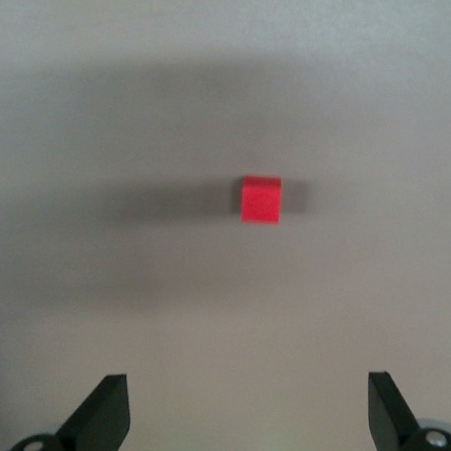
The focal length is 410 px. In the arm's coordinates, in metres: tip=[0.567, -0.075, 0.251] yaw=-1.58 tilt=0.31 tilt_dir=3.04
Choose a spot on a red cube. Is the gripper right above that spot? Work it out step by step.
Red cube: at (263, 191)
Spot straight below the gripper: (268, 192)
Error right in the picture ~ -0.005 m
Error up in the picture ~ 0.000 m
Picture right, in the arm's axes = (cos(yaw), sin(yaw)) = (cos(-1.58), sin(-1.58)) = (-0.009, -1.000)
Picture up, in the arm's axes = (-sin(yaw), cos(yaw)) = (1.000, -0.009)
Move = error right * picture right + error up * picture up = -0.005 * (-0.009, -1.000) + 0.000 * (1.000, -0.009) = (0.000, 0.005) m
New position = tip + move = (0.567, -0.075) + (0.000, 0.005) = (0.567, -0.070) m
Length of the move = sqrt(0.000**2 + 0.005**2) = 0.005 m
Lined up (within 0.02 m)? 0.005 < 0.02, so yes
